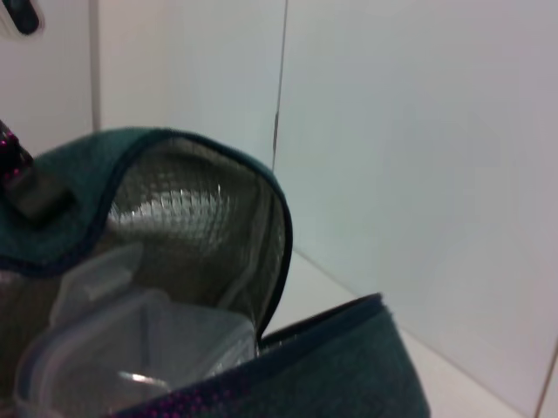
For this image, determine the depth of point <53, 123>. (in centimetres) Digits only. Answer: 114.8
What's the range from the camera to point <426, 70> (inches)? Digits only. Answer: 15.9
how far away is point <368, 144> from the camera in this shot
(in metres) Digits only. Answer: 0.466
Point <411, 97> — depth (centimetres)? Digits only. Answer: 41.9
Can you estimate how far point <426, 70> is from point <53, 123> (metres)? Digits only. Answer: 0.963
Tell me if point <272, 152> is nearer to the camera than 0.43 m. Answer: No.
